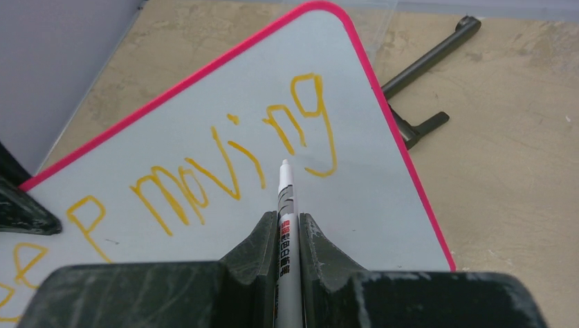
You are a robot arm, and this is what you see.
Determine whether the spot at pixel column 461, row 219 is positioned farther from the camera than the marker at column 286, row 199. yes
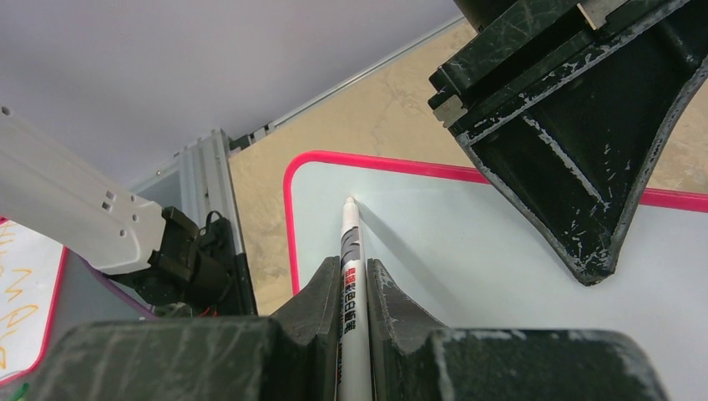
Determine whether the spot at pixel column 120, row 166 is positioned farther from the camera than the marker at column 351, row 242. yes
